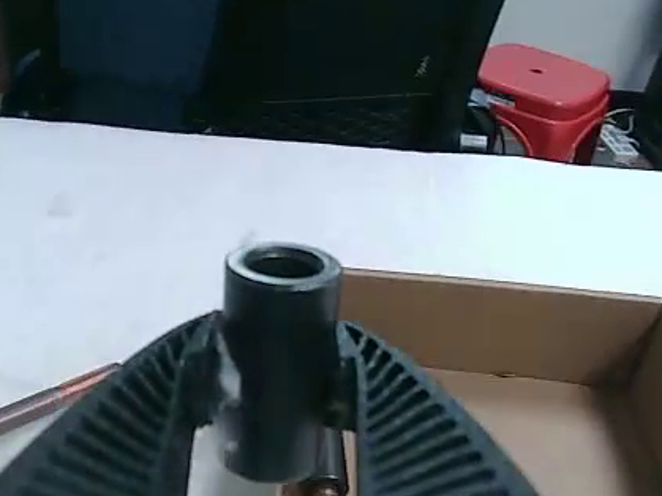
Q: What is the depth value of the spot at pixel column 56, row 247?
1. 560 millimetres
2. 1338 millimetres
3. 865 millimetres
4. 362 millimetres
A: 4.
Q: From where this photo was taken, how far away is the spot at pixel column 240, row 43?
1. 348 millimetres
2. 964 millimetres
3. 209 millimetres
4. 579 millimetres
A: 4.
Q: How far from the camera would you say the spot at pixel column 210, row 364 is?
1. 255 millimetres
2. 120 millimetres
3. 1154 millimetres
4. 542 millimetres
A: 2.
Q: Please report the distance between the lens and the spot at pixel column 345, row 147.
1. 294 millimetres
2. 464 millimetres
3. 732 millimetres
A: 2.
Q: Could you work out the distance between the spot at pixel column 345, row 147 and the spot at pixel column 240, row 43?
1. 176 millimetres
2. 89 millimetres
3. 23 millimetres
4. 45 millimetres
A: 1.
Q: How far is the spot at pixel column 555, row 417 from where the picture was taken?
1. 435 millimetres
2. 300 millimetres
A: 2.
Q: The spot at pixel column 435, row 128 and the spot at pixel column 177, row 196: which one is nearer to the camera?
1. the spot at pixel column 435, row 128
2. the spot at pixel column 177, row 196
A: 2.
